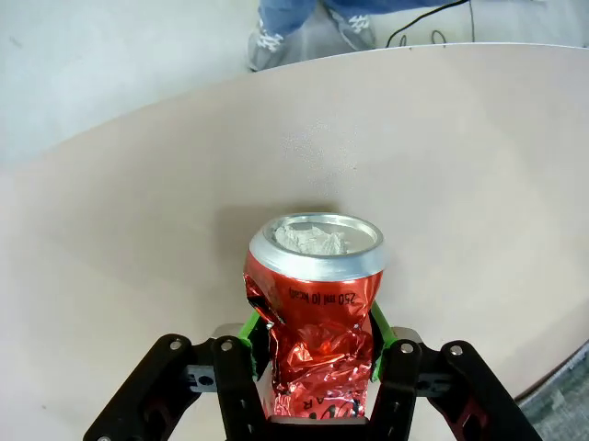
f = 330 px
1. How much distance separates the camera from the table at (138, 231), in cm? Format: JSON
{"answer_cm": 13.9}
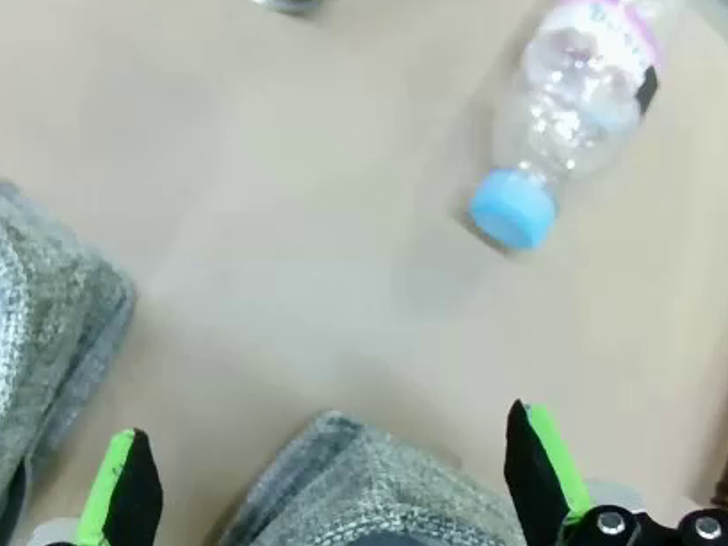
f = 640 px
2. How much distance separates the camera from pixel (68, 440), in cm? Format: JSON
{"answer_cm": 22.6}
